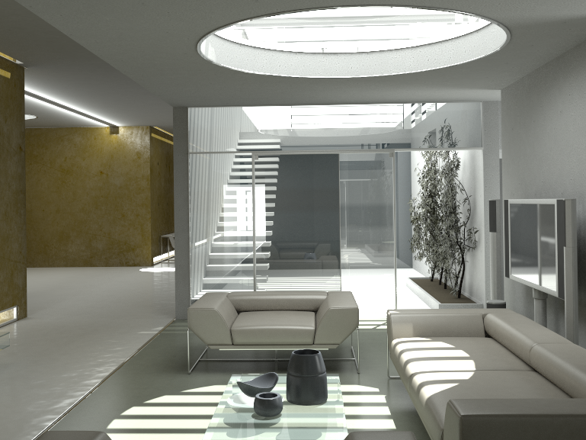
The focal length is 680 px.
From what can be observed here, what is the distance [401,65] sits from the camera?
21.2 ft

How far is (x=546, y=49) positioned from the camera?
18.3 ft

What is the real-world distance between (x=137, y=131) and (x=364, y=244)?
8.89 meters

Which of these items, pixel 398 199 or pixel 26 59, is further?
pixel 398 199

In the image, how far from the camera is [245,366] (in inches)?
241

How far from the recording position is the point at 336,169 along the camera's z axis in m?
8.48

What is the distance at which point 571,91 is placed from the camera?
5549 millimetres

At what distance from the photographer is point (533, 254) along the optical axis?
19.5 ft

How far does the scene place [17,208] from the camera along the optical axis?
864 centimetres

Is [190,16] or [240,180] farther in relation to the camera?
[240,180]

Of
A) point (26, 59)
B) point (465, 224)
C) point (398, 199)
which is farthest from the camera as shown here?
point (398, 199)

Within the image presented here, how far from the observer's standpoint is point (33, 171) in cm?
1584

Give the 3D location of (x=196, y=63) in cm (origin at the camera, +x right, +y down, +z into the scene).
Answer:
(-84, -137, 589)

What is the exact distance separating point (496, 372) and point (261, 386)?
1.52 m

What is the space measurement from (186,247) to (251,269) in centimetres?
88

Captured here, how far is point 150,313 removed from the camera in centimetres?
907

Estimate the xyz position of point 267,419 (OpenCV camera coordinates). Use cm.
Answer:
(-15, 117, 402)

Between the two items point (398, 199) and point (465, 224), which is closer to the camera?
point (465, 224)

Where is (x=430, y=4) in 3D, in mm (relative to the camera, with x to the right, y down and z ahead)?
(863, -1352, 4222)

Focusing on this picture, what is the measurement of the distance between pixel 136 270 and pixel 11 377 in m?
9.22

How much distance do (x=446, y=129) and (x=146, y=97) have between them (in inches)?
215

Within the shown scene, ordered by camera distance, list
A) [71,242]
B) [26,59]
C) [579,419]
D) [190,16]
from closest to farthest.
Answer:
1. [579,419]
2. [190,16]
3. [26,59]
4. [71,242]

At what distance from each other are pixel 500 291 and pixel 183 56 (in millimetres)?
4016
